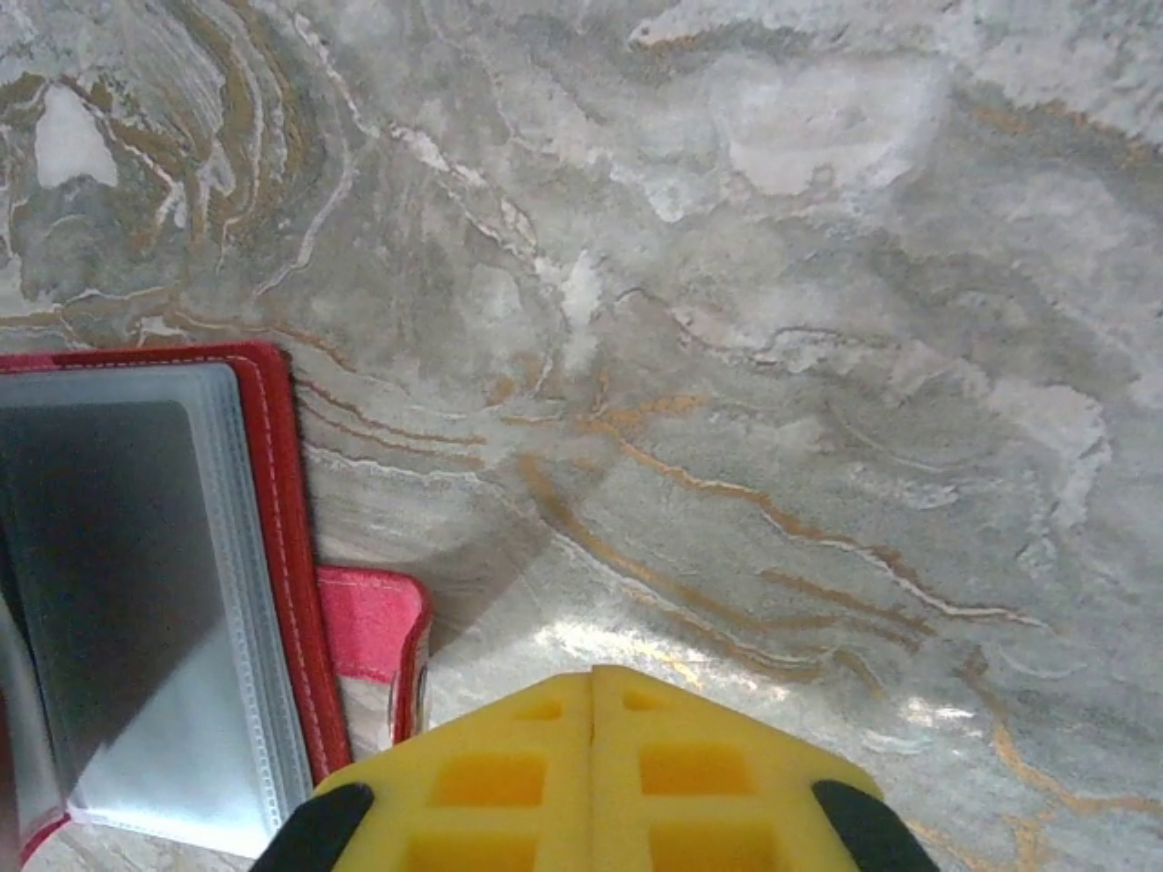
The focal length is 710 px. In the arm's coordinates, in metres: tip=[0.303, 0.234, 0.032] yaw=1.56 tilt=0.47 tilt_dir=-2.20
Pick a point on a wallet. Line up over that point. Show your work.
Wallet: pixel (178, 636)
Spot straight below the gripper: (634, 648)
Offset right in the image ~ -0.079 m
Offset up in the image ~ -0.004 m
Image right, in the arm's axes = (cos(yaw), sin(yaw)) = (cos(1.56), sin(1.56)) = (0.011, 1.000)
Image up, in the arm's axes = (-sin(yaw), cos(yaw)) = (-1.000, 0.011)
Move = offset right * image right + offset up * image up = -0.079 * (0.011, 1.000) + (-0.004) * (-1.000, 0.011) = (0.003, -0.079) m
Goal = tip + move = (0.303, 0.234) + (0.003, -0.079) = (0.306, 0.155) m
Distance to move = sqrt(0.003**2 + (-0.079)**2) = 0.079 m
Lined up before the move (within 0.02 m)? 0.079 >= 0.02, so no
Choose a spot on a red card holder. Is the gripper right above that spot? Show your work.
Red card holder: pixel (349, 622)
Spot straight below the gripper: (634, 648)
Offset right in the image ~ -0.053 m
Offset up in the image ~ -0.004 m
Image right, in the arm's axes = (cos(yaw), sin(yaw)) = (cos(1.56), sin(1.56)) = (0.011, 1.000)
Image up, in the arm's axes = (-sin(yaw), cos(yaw)) = (-1.000, 0.011)
Move = offset right * image right + offset up * image up = -0.053 * (0.011, 1.000) + (-0.004) * (-1.000, 0.011) = (0.003, -0.053) m
Goal = tip + move = (0.303, 0.234) + (0.003, -0.053) = (0.306, 0.181) m
Distance to move = sqrt(0.003**2 + (-0.053)**2) = 0.053 m
Lined up (within 0.02 m)? 0.053 >= 0.02, so no
